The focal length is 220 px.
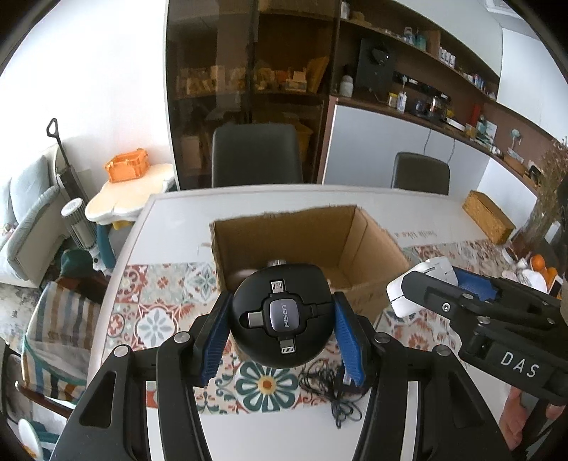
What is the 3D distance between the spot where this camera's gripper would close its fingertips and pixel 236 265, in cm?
22.4

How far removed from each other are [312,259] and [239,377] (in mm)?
237

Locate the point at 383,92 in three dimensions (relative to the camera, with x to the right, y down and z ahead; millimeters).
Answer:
(696, -1020, 1115)

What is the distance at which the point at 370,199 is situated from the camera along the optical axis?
2.159ft

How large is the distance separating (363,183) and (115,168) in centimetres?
160.6

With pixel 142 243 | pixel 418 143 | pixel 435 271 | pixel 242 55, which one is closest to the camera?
pixel 435 271

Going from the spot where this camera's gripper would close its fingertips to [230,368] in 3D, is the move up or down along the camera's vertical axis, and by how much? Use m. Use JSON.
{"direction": "down", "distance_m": 0.155}

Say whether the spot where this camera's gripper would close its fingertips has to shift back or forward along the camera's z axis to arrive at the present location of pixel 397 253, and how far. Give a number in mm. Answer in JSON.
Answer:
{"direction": "forward", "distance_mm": 136}

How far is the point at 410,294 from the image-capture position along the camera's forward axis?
119 mm

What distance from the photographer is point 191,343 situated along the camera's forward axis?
73 mm

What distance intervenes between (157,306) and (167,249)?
148 millimetres

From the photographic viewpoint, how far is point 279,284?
3.99 inches

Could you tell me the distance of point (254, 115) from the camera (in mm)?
1048

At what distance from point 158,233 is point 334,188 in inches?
21.30

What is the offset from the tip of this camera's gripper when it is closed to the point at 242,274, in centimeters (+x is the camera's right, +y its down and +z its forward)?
(-6.2, 1.9, 21.4)

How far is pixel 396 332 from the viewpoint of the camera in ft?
1.09

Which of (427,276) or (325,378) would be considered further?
(325,378)

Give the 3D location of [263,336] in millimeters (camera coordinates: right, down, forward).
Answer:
(-8, 43, 90)

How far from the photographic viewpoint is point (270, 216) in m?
0.30

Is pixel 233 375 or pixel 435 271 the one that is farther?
pixel 233 375

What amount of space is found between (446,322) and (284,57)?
1.36 metres

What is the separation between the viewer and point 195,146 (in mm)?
1112

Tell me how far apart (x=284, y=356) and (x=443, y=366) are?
68mm

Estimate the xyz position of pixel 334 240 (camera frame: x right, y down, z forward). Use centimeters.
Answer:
(9.3, -0.1, 37.6)

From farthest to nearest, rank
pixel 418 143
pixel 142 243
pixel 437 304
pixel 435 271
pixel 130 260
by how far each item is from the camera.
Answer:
pixel 418 143 → pixel 142 243 → pixel 130 260 → pixel 435 271 → pixel 437 304

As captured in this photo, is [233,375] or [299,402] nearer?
[299,402]

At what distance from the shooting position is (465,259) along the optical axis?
18.96 inches
